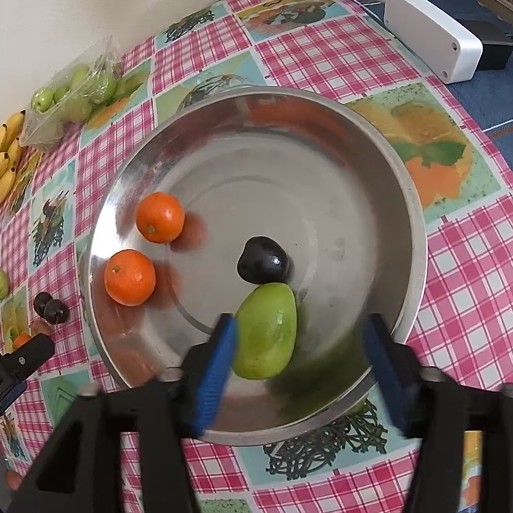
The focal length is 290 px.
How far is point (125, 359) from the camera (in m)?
0.161
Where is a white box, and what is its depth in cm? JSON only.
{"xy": [432, 36], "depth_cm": 17.6}
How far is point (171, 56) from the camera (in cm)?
28.5
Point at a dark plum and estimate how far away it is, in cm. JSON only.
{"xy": [263, 260], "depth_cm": 16.1}
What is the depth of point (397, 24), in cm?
21.0
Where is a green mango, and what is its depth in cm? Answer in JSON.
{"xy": [266, 337], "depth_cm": 13.9}
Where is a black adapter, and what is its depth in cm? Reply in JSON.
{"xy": [492, 50], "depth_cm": 17.0}
